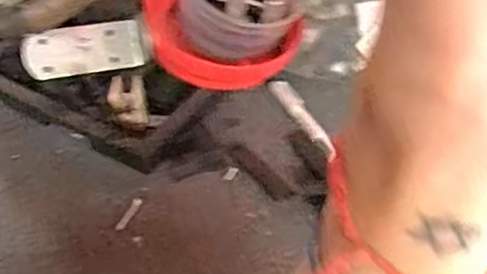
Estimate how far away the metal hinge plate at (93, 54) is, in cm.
56.1
